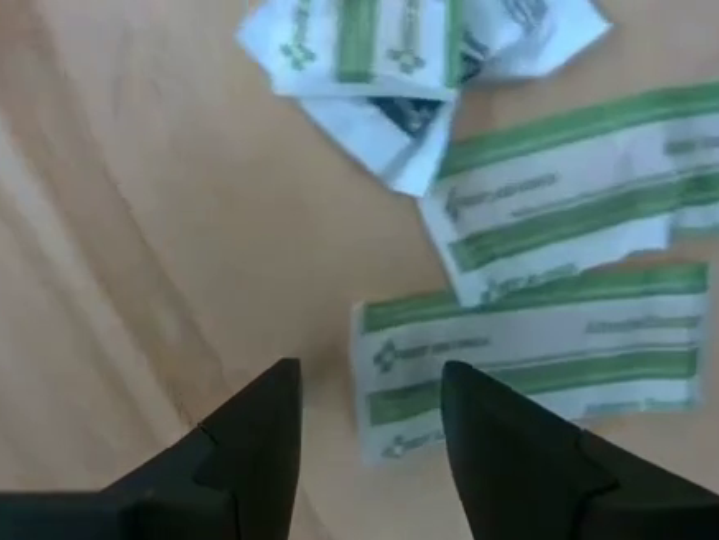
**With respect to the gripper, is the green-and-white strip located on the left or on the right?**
right

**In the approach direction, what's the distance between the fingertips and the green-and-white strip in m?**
0.011

